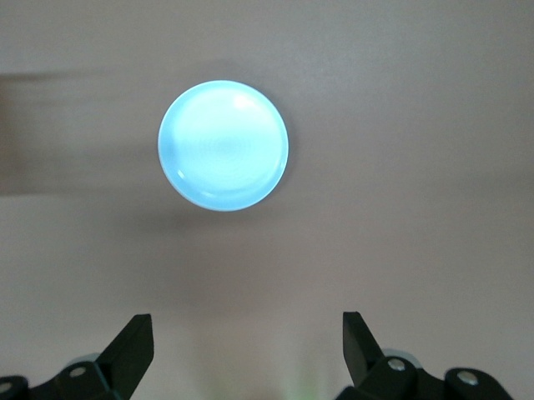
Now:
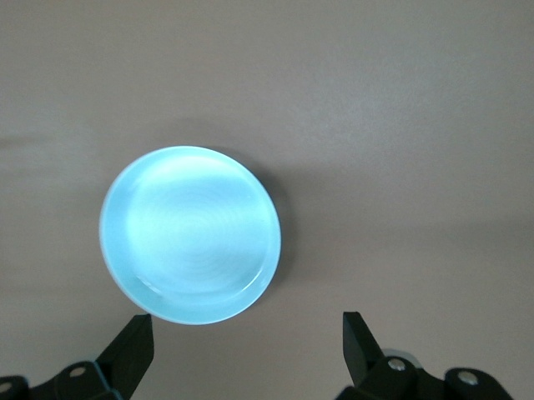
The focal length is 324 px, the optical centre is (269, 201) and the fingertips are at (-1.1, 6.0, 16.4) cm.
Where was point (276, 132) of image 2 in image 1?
[289, 74]
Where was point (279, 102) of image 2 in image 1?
[290, 51]
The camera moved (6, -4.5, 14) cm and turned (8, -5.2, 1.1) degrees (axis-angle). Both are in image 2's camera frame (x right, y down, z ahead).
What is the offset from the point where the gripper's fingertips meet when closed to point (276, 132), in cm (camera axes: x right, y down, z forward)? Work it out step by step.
In image 1: (289, 74)
Lens distortion: small
Corrected for the turn = (289, 74) rotated by (-8, 5.2, -1.1) degrees = (315, 122)
Parallax in x = 315 - 276 = 39 px
Pixels from centre = 315 - 269 = 46 px
Depth = (focal length · move right - pixels from centre · move ahead) / parallax = (324 · 6 - 46 · 14) / 39 = (1944 - 644) / 39 = 1300 / 39 = 33.3 cm
Right of the camera = (x - centre x) · depth / focal length = (276 - 269) · 33.3 / 324 = 0.7 cm
Down from the camera = (y - centre y) · depth / focal length = (132 - 201) · 33.3 / 324 = -7.1 cm
From the fingertips = (right, down, depth) - fingertips = (0.7, -7.1, 33.3) - (-1.1, 6.0, 16.4) = (1.8, -13.1, 16.9) cm
Would the fingertips close on that exact spot? no
